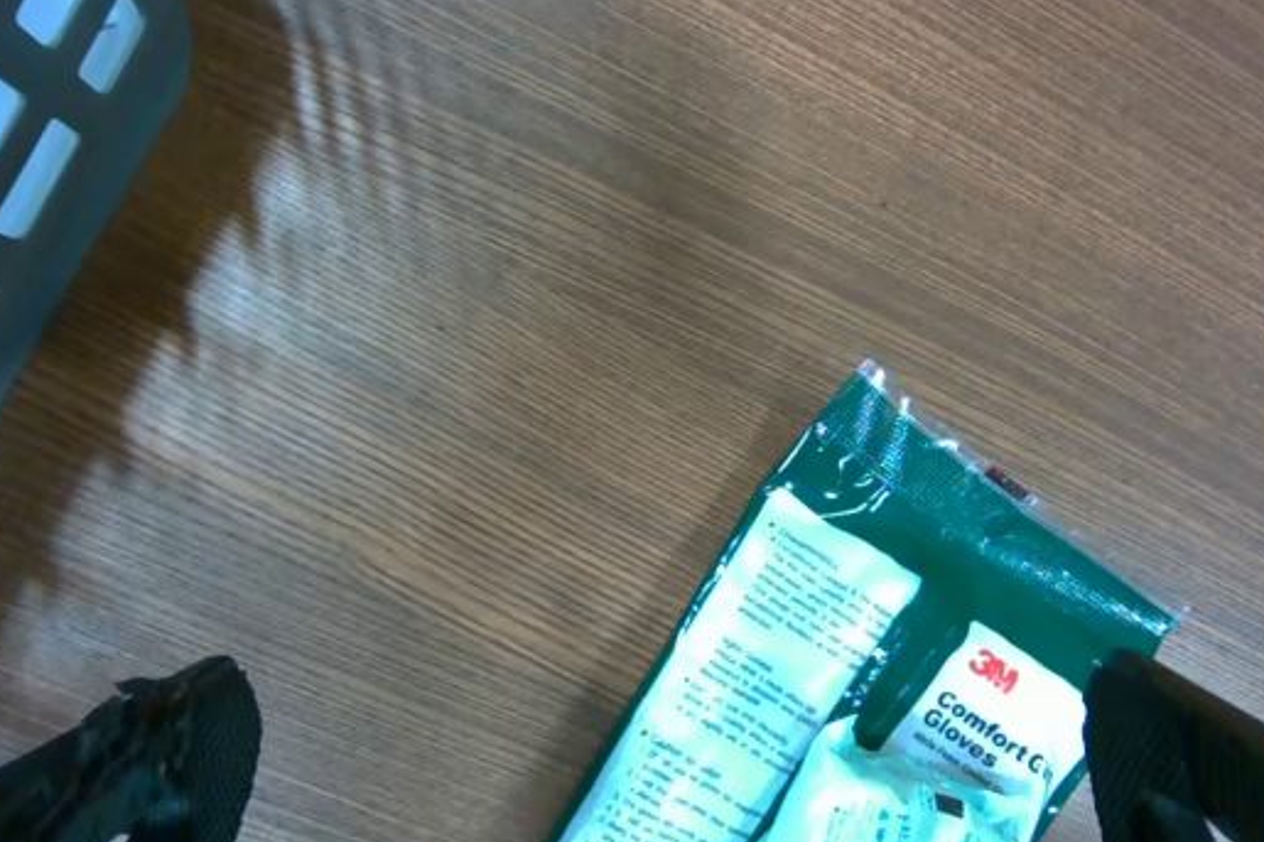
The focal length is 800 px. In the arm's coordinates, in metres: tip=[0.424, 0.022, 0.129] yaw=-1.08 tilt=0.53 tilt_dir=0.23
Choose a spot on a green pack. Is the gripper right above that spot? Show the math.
Green pack: at (901, 612)
Going straight down, the gripper lands at: (597, 561)
Offset right in the image ≈ 0.089 m
Offset up in the image ≈ -0.014 m
Image right, in the arm's axes = (cos(yaw), sin(yaw)) = (cos(-1.08), sin(-1.08)) = (0.471, -0.882)
Image up, in the arm's axes = (-sin(yaw), cos(yaw)) = (0.882, 0.471)
Move = offset right × image right + offset up × image up = 0.089 × (0.471, -0.882) + (-0.014) × (0.882, 0.471) = (0.030, -0.085) m
New position = tip + move = (0.424, 0.022) + (0.030, -0.085) = (0.454, -0.063) m
Distance to move = √(0.030² + (-0.085)²) = 0.090 m
Lined up (within 0.02 m)? 0.090 ≥ 0.02, so no
